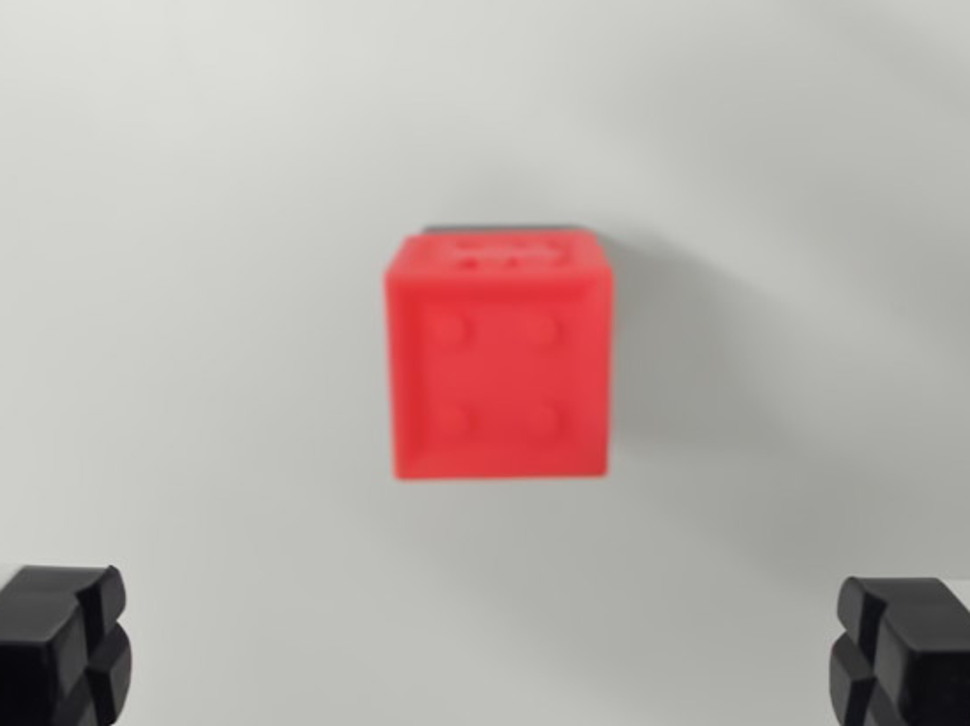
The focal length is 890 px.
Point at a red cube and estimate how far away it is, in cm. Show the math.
Position in the image: (497, 313)
Opposite edges: (392, 354), (611, 351)
Size in the image = √((611 − 392)² + (354 − 351)²) = 219 px
Actual size ≈ 5.3 cm
Depth = focal length × actual size / size in the image = 890 × 5.3 / 219 = 21.5 cm
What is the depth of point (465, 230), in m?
0.309
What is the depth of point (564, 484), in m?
0.336
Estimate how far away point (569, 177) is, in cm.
30.4
